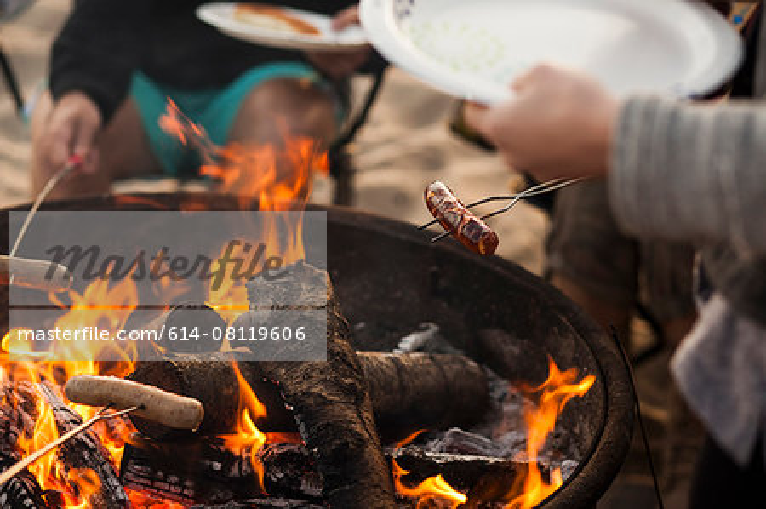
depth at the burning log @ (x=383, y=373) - 132 cm
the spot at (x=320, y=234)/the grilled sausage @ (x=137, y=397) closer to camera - the grilled sausage @ (x=137, y=397)
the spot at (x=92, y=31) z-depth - 187 cm
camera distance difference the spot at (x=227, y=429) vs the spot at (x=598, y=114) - 26 cm
